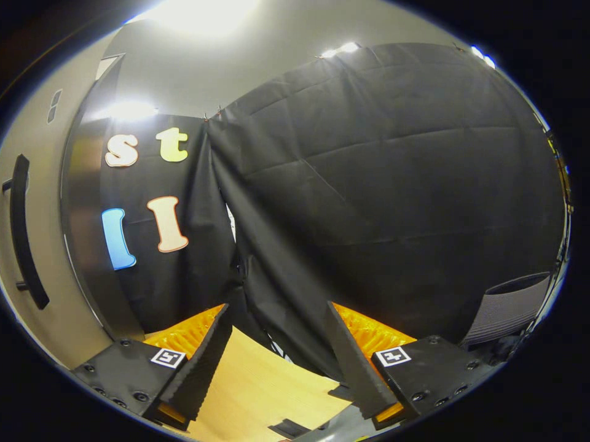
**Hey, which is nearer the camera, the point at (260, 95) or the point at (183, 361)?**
From the camera's viewpoint, the closer of the point at (260, 95) and the point at (183, 361) is the point at (183, 361).

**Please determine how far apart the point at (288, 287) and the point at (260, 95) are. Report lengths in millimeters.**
The distance from the point at (288, 287) to the point at (260, 95) is 1078 millimeters.

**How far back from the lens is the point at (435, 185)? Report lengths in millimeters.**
Relative to the camera, the point at (435, 185) sits at a depth of 476 millimeters.

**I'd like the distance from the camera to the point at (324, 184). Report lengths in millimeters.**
The distance from the camera to the point at (324, 184) comes out to 686 millimeters.

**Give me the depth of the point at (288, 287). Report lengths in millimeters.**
The point at (288, 287) is at a depth of 781 millimeters.

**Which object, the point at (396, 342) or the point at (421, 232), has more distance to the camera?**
In this photo, of the point at (396, 342) and the point at (421, 232), the more distant one is the point at (421, 232).

